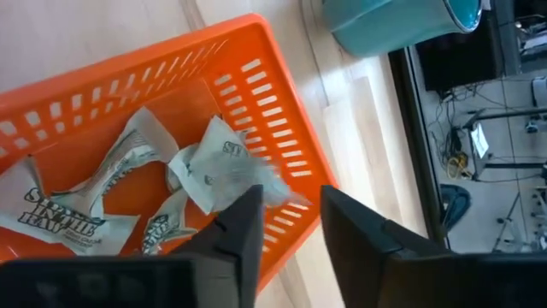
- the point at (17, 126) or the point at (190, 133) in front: The point at (17, 126).
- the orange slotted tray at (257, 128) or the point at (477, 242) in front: The orange slotted tray at (257, 128).
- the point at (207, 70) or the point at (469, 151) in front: The point at (207, 70).
